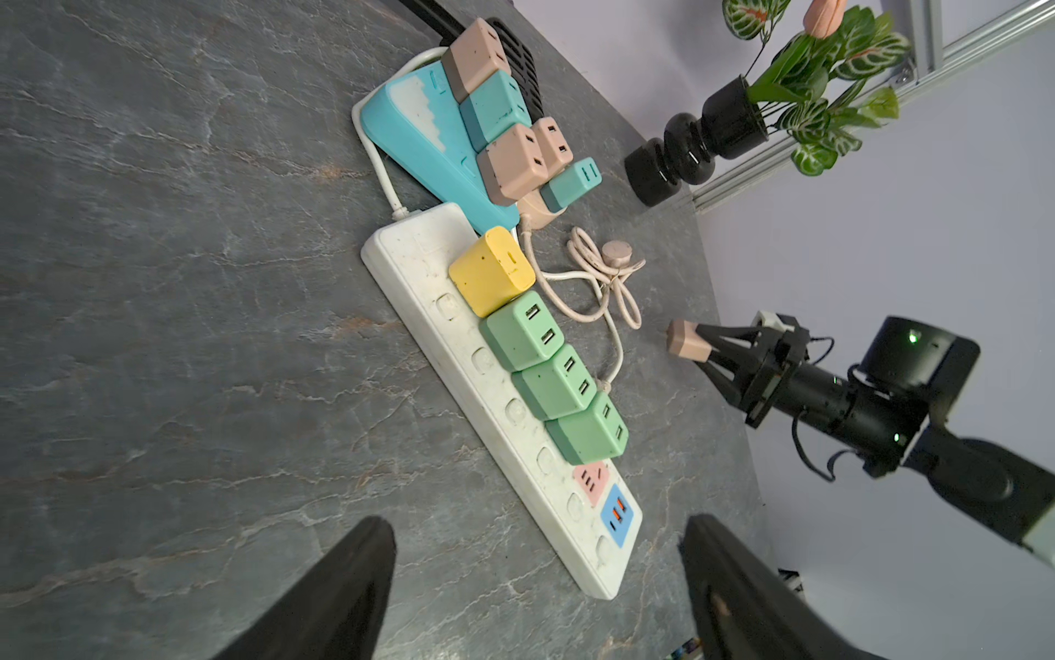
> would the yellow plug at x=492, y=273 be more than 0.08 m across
Nope
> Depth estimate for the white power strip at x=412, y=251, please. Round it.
10 in
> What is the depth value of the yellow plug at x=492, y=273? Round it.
9 in
